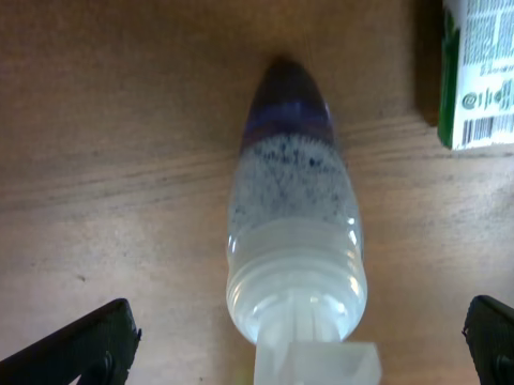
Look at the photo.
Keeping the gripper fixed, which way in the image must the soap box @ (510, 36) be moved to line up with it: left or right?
left
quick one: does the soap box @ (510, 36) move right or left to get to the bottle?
left
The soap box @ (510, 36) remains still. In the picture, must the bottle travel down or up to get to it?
up
